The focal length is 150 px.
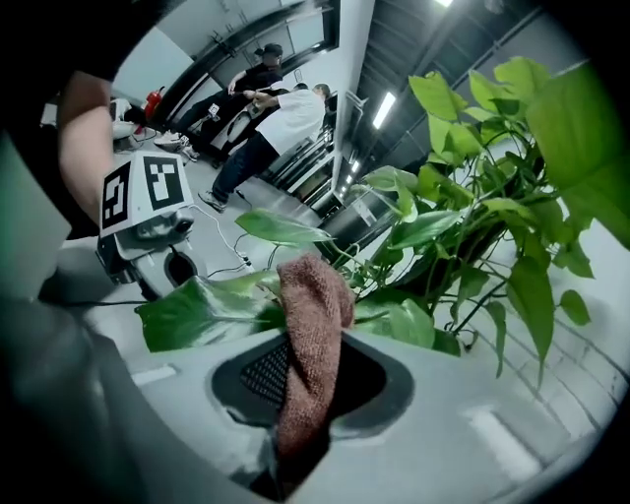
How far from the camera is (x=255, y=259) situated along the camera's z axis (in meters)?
1.20

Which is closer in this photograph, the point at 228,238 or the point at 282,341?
the point at 282,341

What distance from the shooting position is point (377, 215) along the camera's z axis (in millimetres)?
3145

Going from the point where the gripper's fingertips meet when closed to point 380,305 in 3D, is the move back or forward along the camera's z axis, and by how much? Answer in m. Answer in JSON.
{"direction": "forward", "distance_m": 0.067}

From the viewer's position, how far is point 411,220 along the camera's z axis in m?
0.18

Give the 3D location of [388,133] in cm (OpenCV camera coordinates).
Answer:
(163.2, -272.9, 265.5)

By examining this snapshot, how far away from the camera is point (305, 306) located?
86 millimetres

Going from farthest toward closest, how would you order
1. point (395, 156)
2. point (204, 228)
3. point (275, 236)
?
point (395, 156) > point (204, 228) > point (275, 236)

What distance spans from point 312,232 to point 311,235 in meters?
0.01

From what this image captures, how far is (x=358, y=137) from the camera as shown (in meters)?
3.56

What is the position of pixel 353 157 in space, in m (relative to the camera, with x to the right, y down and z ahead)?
(1.172, -2.998, 4.153)

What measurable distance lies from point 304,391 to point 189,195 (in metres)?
0.22

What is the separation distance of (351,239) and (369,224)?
52.3cm

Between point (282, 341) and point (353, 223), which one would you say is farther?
point (353, 223)

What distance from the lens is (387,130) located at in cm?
261.0

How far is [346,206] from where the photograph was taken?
316.4 centimetres

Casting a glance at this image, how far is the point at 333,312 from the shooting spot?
8.6 centimetres

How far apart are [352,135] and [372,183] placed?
4520mm

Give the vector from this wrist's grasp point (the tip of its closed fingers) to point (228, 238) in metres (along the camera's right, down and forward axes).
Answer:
(-0.685, -0.165, 0.964)

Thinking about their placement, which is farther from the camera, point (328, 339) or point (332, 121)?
point (332, 121)

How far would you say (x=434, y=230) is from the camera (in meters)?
0.14

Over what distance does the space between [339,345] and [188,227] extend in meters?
0.20

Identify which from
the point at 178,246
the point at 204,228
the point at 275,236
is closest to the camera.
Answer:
the point at 178,246

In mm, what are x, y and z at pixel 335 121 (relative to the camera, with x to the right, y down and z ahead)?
(468, -3336, 3035)

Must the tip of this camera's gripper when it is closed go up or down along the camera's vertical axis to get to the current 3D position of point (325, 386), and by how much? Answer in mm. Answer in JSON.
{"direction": "down", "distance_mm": 30}

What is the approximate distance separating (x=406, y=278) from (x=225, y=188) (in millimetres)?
1547

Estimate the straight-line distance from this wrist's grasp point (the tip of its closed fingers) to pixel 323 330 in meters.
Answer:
0.03
